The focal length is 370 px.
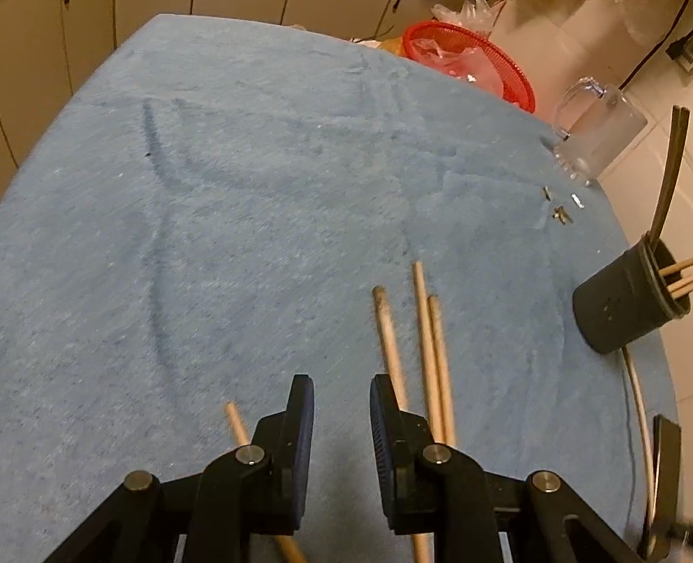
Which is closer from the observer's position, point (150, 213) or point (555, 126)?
point (150, 213)

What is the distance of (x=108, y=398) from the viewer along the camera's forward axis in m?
0.146

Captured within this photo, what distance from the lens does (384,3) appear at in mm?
1037

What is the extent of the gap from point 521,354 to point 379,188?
6.52 inches

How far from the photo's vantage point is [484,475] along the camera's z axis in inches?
2.71

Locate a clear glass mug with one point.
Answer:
(599,129)

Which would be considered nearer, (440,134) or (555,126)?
(440,134)

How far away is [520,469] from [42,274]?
324 millimetres

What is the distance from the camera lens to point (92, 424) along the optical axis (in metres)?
0.136

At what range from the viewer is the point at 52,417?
0.420 ft

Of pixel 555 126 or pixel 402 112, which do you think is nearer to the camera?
pixel 402 112

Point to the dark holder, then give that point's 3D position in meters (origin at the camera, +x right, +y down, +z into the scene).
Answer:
(629, 301), at (0.233, 0.014, 0.232)

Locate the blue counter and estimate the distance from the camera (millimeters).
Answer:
[161, 242], 196 millimeters

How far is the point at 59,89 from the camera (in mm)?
812

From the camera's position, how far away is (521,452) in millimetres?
204

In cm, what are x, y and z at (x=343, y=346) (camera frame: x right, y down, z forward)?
(-0.2, 3.6, 20.3)

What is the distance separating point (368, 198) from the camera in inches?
10.47

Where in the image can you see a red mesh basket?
[475,64]

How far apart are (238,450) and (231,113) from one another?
27.1cm

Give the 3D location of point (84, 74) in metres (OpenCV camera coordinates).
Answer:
(-0.979, -0.796, 0.933)

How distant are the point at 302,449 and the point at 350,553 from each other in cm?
11.4

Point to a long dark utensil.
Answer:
(671,177)
